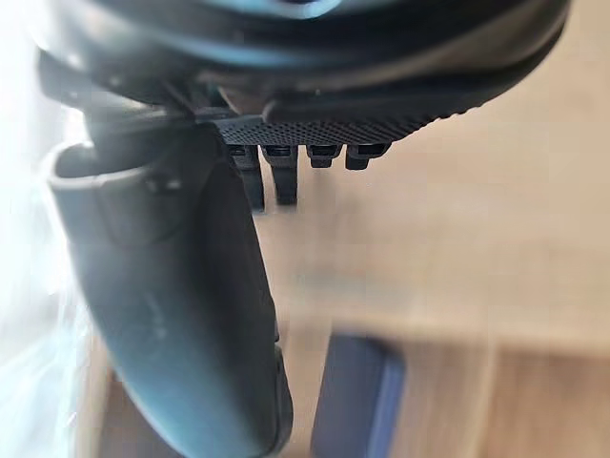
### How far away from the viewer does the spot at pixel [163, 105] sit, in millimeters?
Roughly 48 mm.

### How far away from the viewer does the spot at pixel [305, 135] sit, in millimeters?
Roughly 71 mm.

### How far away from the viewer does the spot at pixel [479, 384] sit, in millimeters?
Roughly 300 mm.

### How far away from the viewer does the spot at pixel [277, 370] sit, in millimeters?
Roughly 71 mm.

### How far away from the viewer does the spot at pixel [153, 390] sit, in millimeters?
Roughly 55 mm.

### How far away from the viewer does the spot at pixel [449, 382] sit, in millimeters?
Roughly 340 mm.

